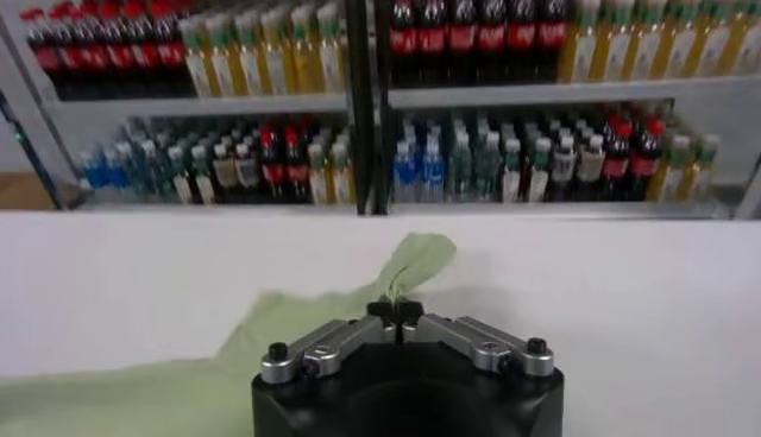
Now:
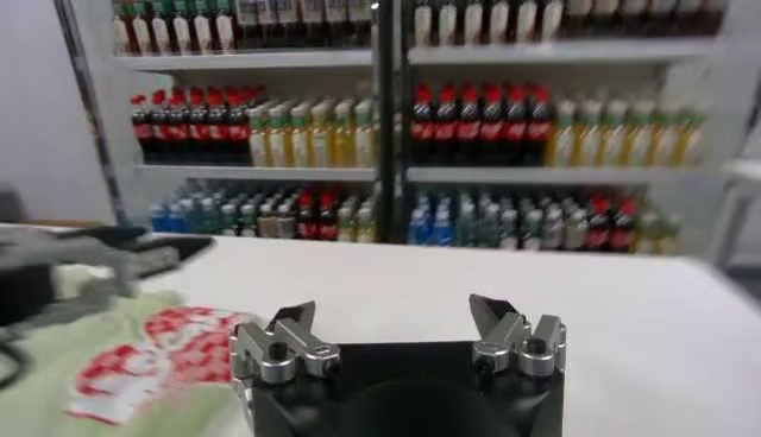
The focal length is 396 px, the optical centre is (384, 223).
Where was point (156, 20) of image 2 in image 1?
out of view
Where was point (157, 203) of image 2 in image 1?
[88, 150]
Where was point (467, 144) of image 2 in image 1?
[463, 56]
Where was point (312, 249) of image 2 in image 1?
[237, 232]
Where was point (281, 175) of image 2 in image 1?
[234, 107]
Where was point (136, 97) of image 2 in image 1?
[29, 11]
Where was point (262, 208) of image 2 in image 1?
[216, 150]
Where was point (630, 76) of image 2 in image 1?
out of view
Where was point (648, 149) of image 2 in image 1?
[691, 52]
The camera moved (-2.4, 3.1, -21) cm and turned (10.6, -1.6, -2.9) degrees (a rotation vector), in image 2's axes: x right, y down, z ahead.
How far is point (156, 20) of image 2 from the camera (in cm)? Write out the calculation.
Match in image 1: out of view, so can't triangulate
Estimated depth ≈ 125.9 cm
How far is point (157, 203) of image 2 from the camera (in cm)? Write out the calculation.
Match in image 1: (88, 150)
Lens distortion: small
With the camera's turn undone = (88, 150) rotated by (-10.6, 1.6, 2.9) degrees = (113, 211)
Shift in x = 113 − 157 = -44 px
Pixels from centre = 113 − 384 = -271 px
Depth = (focal length × move right − pixels from centre × move ahead) / shift = (396 × (-2.4) − (-271) × (-21)) / (-44) = (-950.4 − 5691) / (-44) = -6641.4 / (-44) = 150.9 cm
